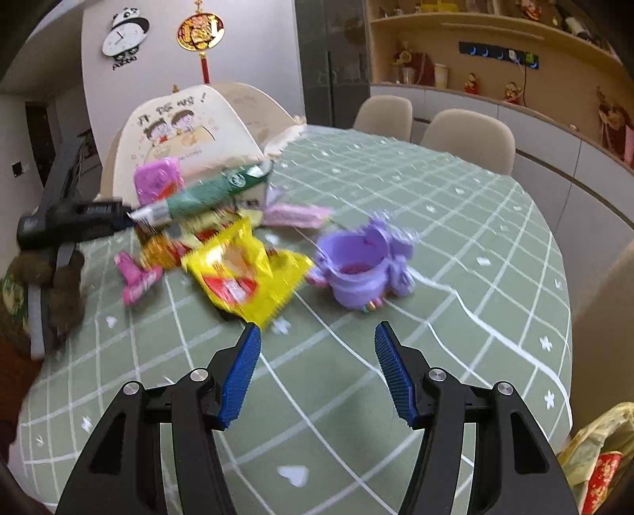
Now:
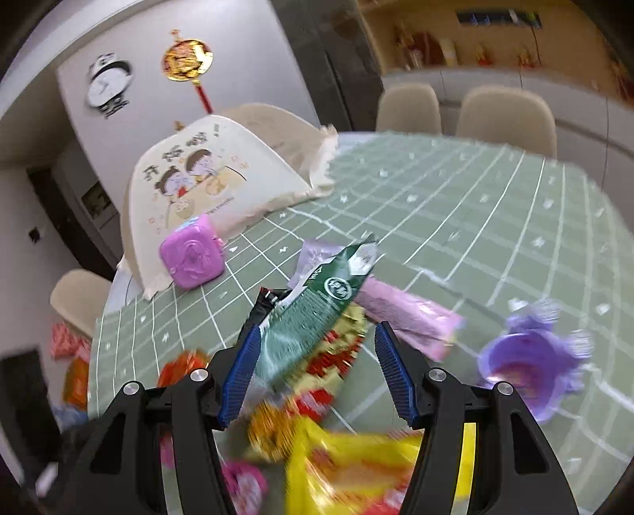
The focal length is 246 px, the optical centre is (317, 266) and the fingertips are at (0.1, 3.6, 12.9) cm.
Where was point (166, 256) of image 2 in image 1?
[138, 180]
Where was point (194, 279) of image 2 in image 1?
[154, 200]
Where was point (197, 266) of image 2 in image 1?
[159, 191]
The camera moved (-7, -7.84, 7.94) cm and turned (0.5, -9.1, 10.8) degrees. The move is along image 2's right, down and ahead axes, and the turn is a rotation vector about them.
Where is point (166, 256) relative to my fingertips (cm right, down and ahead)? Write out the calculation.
Match in image 1: (138, 180)
Lens distortion: too large to triangulate
Depth ≈ 28.6 cm
Right of the camera ≈ -20.3 cm
Down from the camera ≈ -1.4 cm
Offset = (right, down, depth) − fingertips = (-20.3, -1.4, 28.6) − (0.1, 3.6, 12.9) = (-20.4, -5.0, 15.7) cm
Would the fingertips close on that exact spot? no
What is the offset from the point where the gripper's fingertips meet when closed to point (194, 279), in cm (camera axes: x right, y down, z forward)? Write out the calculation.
Match in image 1: (154, 200)
Lens distortion: too large to triangulate
Depth ≈ 31.4 cm
Right of the camera ≈ -17.3 cm
Down from the camera ≈ 1.8 cm
Offset = (right, down, depth) − fingertips = (-17.3, 1.8, 31.4) − (0.1, 3.6, 12.9) = (-17.4, -1.8, 18.5) cm
Would the fingertips close on that exact spot? no
